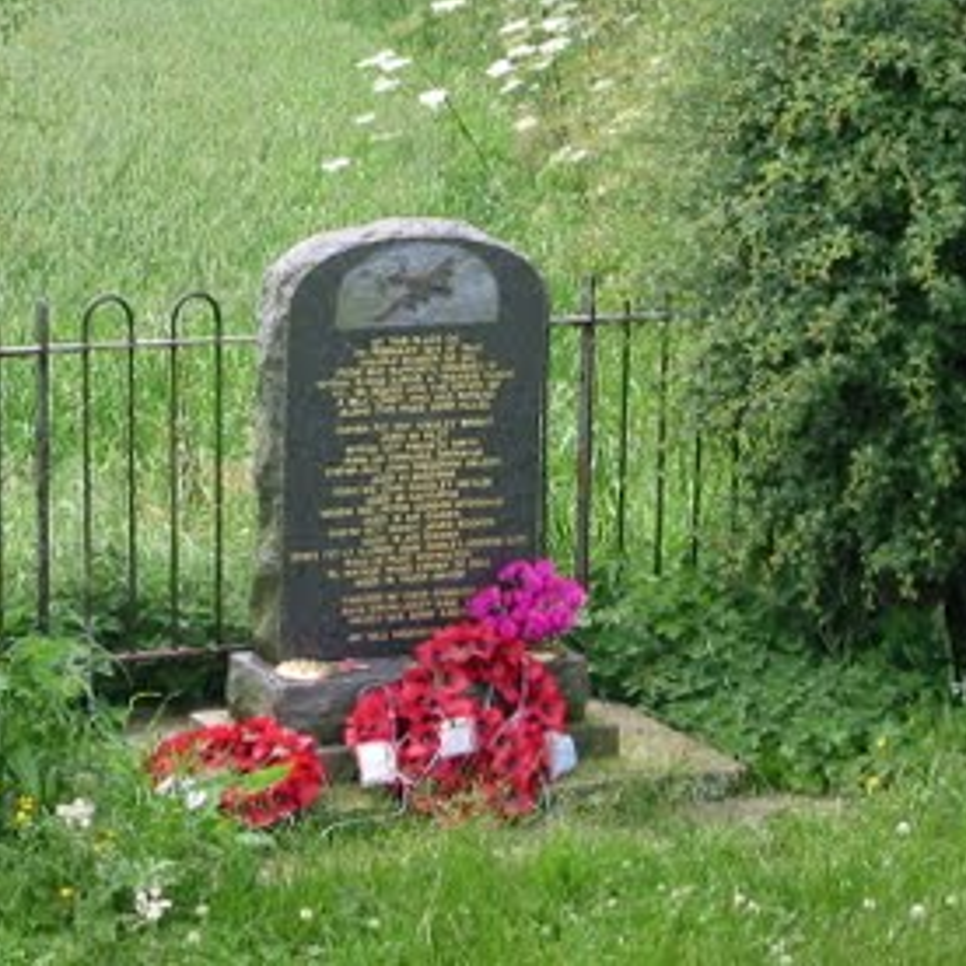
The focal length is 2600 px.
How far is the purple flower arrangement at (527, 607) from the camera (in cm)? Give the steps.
Edge pixels: (487, 584), (575, 627)
True span ≈ 27.5 cm
Apparent span = sqrt((575 - 487)^2 + (627 - 584)^2) = 98 px
Depth = focal length * true span / apparent span = 2600 * 27.5 / 98 = 729.6 cm
